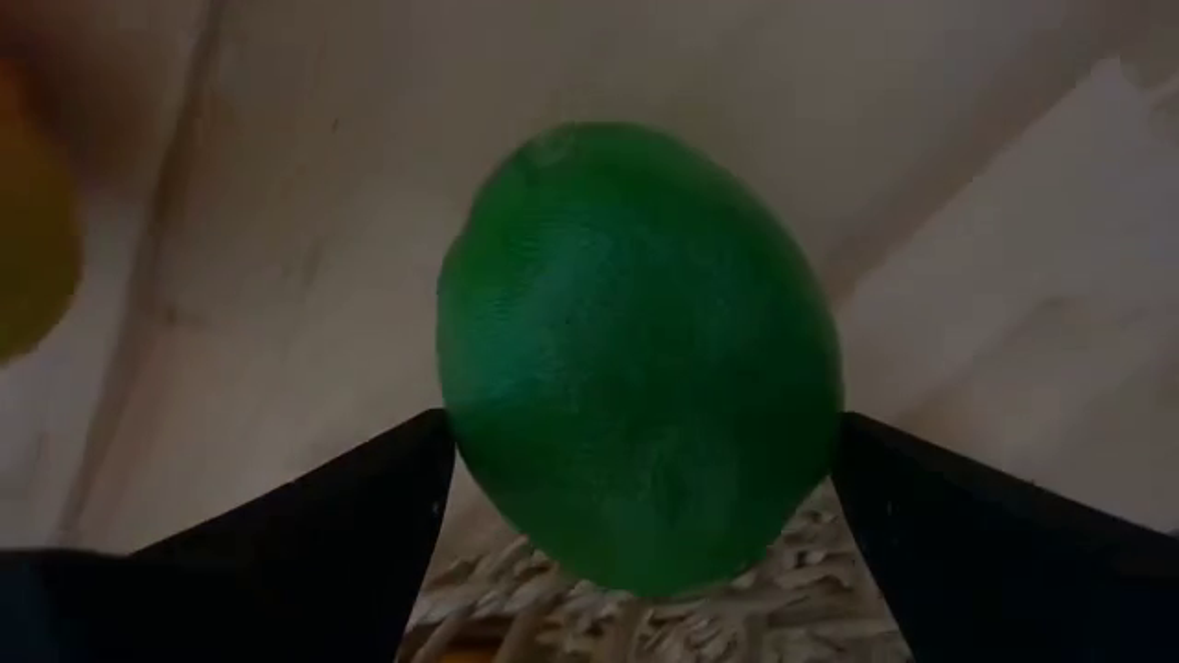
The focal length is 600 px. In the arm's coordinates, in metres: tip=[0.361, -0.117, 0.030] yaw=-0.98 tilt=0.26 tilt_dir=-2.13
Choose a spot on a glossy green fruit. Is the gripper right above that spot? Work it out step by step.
Glossy green fruit: at (634, 376)
Where the gripper would land: (648, 440)
Gap right in the image ≈ -0.005 m
Gap up in the image ≈ 0.023 m
Image right, in the arm's axes = (cos(yaw), sin(yaw)) = (cos(-0.98), sin(-0.98)) = (0.557, -0.830)
Image up, in the arm's axes = (-sin(yaw), cos(yaw)) = (0.830, 0.557)
Move = gap right × image right + gap up × image up = -0.005 × (0.557, -0.830) + 0.023 × (0.830, 0.557) = (0.016, 0.017) m
New position = tip + move = (0.361, -0.117) + (0.016, 0.017) = (0.377, -0.100) m
Length of the move = √(0.016² + 0.017²) = 0.023 m
Lined up (within 0.02 m)? 0.023 ≥ 0.02, so no
